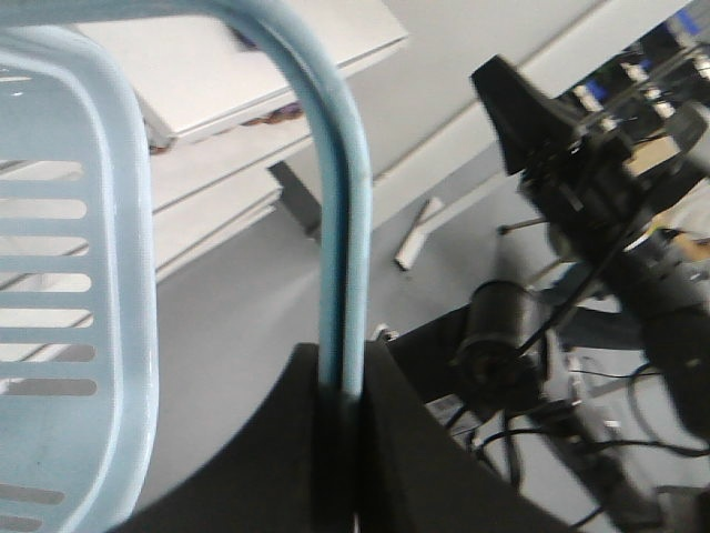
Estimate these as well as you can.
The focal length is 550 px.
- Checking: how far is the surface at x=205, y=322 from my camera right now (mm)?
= 1354
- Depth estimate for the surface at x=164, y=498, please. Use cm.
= 6.4
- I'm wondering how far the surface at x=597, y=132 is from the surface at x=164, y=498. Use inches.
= 14.8
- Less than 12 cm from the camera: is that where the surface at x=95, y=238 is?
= No
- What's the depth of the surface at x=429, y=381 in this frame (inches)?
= 18.5
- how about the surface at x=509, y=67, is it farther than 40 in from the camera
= No
